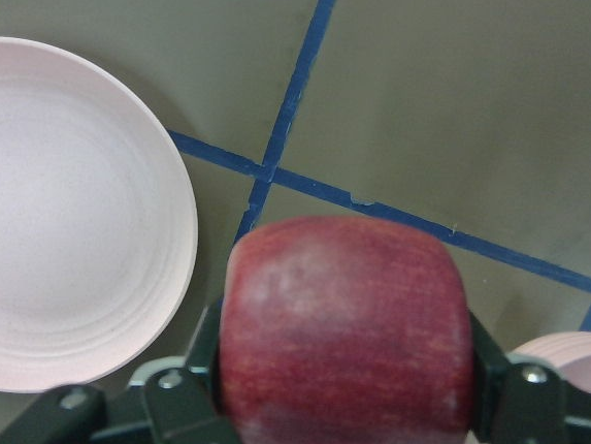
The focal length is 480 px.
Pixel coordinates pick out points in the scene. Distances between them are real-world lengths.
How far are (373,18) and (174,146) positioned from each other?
0.451 ft

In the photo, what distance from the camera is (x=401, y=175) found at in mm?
301

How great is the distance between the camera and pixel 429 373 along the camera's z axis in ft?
0.38

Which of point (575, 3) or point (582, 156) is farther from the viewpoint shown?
point (582, 156)

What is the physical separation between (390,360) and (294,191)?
19.1 centimetres

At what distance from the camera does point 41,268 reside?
0.29 metres

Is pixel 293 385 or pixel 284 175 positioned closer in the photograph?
pixel 293 385

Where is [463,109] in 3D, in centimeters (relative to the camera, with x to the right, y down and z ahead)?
(10.4, -6.9, 29.5)

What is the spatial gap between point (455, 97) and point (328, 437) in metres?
0.23

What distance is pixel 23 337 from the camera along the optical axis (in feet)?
0.98

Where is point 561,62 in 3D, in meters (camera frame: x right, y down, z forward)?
(0.164, -0.098, 0.293)

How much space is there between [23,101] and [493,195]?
0.29 meters

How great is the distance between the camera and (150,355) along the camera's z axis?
12.48 inches

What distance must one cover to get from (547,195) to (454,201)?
62mm

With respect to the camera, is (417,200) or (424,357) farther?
(417,200)

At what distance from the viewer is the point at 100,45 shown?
27.4 cm

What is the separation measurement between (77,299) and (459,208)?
24.6cm

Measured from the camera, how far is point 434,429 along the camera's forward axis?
0.387 ft

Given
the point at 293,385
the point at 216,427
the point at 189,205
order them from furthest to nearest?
the point at 189,205
the point at 293,385
the point at 216,427

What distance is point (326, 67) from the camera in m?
0.28

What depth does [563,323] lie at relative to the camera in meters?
0.33

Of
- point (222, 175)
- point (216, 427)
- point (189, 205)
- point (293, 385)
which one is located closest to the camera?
point (216, 427)

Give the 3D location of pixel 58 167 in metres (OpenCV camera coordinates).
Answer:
(-0.138, -0.032, 0.282)
